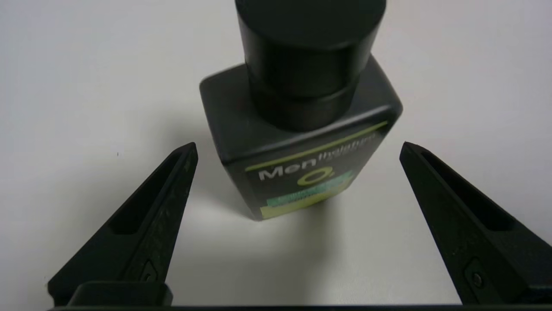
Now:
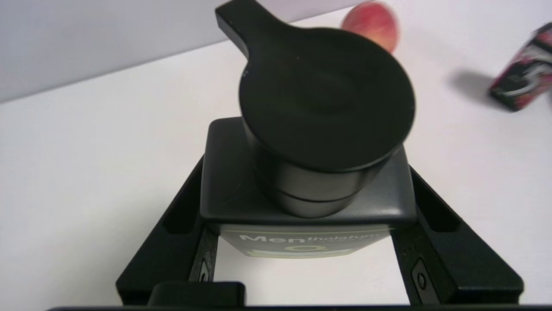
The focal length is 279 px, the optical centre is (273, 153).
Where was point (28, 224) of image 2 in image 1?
[61, 13]
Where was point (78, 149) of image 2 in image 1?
out of view
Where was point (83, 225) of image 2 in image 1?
[119, 21]
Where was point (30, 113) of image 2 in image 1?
out of view
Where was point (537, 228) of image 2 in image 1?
out of view
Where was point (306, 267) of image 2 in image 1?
hidden
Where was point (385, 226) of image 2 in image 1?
on the gripper
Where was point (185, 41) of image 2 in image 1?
out of view
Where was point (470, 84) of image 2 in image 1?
out of view
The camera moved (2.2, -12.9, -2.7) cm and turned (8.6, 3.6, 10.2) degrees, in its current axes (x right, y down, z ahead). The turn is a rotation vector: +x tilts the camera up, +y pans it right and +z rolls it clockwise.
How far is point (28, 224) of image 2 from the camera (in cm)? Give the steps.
Match in image 1: (61, 13)
Lens distortion: small
Corrected for the turn = (61, 13) rotated by (-8.6, -3.6, -10.2) degrees = (26, 96)
Shift in y = 96 - 224 = -128 px
Pixels from centre = 96 - 153 = -57 px
Depth = (focal length * move down - pixels from centre * move ahead) / shift = (279 * (-12.9) - (-57) * (-2.7)) / (-128) = (-3599.1 - 153.9) / (-128) = -3753 / (-128) = 29.3 cm
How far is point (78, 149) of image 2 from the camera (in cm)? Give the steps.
Match in image 1: out of view, so can't triangulate
Depth by eye ≈ 33.4 cm
